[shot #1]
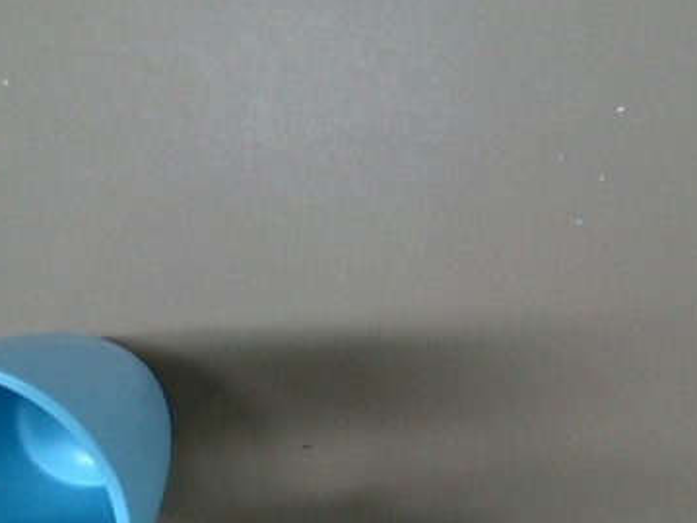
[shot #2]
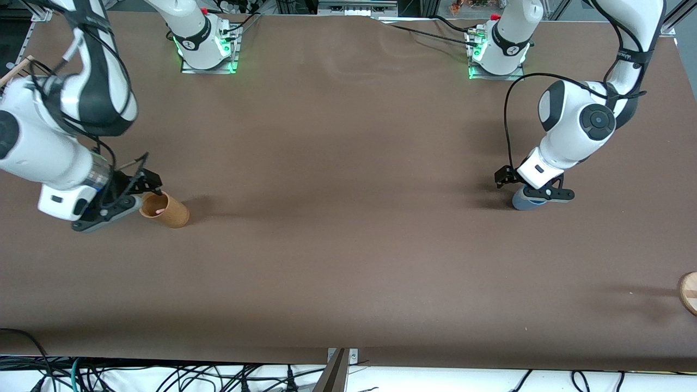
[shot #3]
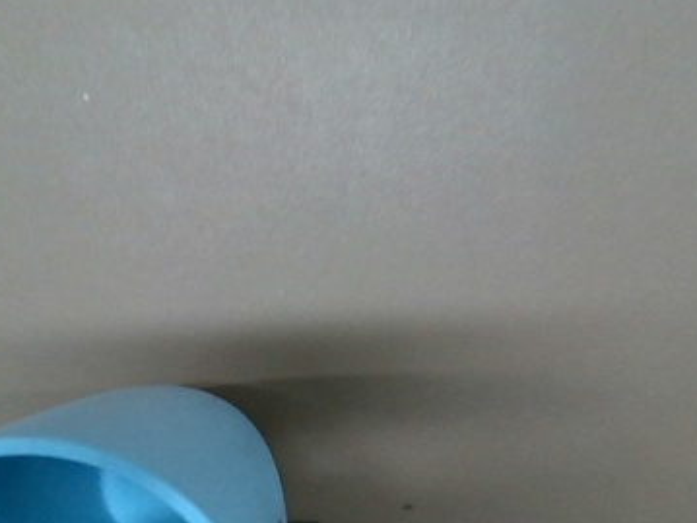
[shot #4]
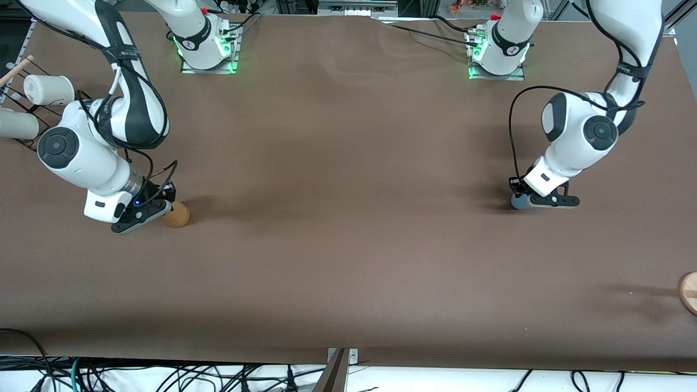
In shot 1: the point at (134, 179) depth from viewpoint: 241 millimeters
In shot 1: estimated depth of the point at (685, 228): 252 millimeters
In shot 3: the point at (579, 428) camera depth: 227 millimeters
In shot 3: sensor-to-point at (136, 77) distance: 212 millimeters
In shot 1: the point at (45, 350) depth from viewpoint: 196 millimeters
